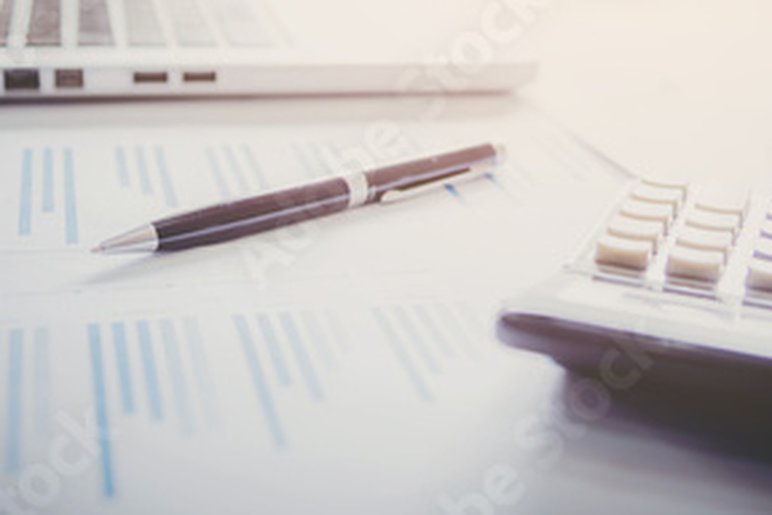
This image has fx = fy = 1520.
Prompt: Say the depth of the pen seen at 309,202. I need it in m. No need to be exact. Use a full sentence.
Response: From the viewpoint of this photo, the pen seen at 309,202 is 0.46 m away.

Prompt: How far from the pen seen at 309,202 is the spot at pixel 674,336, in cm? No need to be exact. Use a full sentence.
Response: The straight-line distance between the spot at pixel 674,336 and the pen seen at 309,202 is 14 cm.

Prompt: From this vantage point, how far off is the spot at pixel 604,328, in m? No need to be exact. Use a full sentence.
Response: The depth of the spot at pixel 604,328 is 0.38 m.

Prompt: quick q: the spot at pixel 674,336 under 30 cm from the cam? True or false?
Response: False.

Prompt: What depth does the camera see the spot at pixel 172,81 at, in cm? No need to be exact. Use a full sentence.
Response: The spot at pixel 172,81 is at a depth of 56 cm.

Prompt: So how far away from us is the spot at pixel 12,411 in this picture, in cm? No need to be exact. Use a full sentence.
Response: In this image, the depth of the spot at pixel 12,411 is roughly 37 cm.

